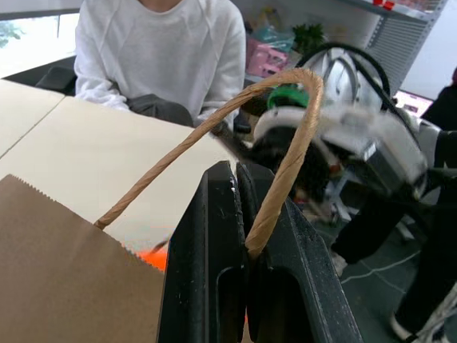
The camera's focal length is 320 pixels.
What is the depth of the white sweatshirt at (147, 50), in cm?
88.4
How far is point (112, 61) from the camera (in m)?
0.865
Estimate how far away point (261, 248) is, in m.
0.060
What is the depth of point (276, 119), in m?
0.208
